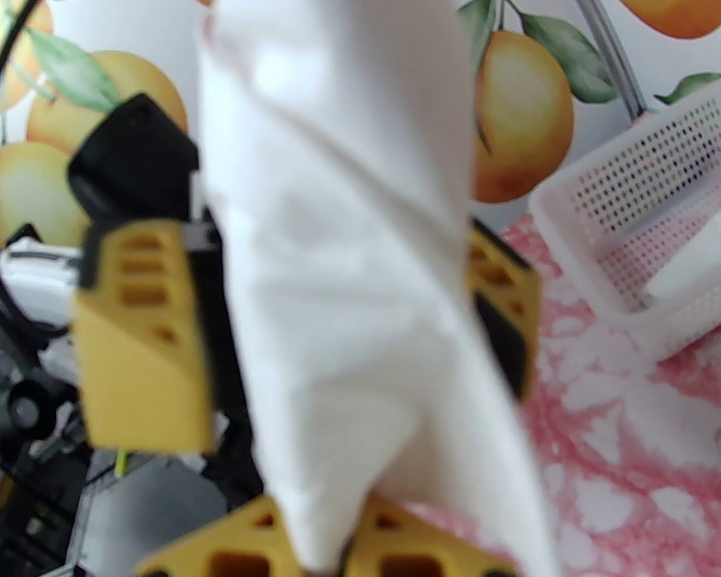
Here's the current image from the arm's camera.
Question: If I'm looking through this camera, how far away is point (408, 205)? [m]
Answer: Close to 0.065 metres.

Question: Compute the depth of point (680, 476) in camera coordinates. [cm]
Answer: It's roughly 29.9 centimetres from the lens.

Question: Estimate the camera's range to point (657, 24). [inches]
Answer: About 21.8 inches.

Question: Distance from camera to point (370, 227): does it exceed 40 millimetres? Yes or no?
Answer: yes

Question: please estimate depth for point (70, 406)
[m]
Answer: Roughly 1.240 metres from the viewpoint.

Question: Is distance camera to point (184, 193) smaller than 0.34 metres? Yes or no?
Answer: yes

